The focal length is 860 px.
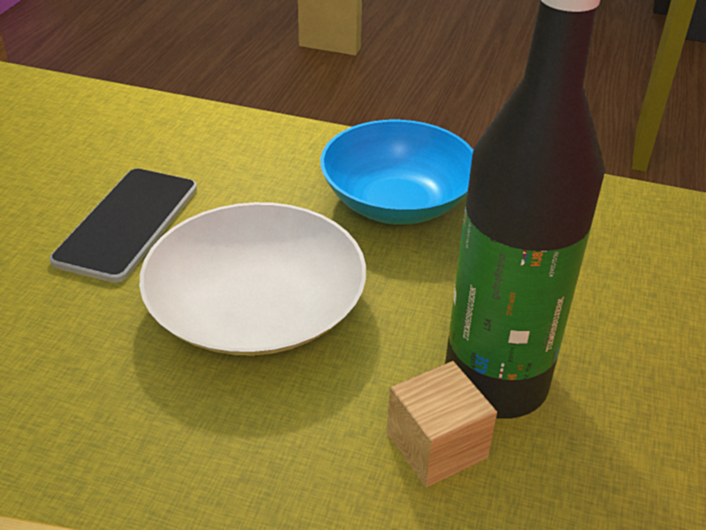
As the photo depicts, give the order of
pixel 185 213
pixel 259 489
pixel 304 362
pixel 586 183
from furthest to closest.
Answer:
pixel 185 213 → pixel 304 362 → pixel 259 489 → pixel 586 183

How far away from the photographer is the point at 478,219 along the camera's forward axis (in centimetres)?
50.0

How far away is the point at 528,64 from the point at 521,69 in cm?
202.8

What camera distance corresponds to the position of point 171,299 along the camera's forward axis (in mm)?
652

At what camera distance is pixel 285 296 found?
0.672 metres

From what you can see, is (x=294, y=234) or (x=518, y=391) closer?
(x=518, y=391)

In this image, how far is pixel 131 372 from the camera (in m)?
0.614

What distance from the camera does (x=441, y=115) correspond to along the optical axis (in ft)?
7.221

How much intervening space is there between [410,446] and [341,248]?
19.4 cm

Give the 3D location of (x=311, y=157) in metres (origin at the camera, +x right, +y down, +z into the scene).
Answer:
(-0.040, -0.103, 0.827)

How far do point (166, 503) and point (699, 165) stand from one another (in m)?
1.827

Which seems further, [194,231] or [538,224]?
[194,231]

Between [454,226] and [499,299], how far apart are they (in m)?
0.235

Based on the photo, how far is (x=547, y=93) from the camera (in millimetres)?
450

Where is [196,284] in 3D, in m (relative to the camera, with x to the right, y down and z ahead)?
(-0.124, 0.016, 0.677)

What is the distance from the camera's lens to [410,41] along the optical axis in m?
2.515

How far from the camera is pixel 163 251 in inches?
26.47
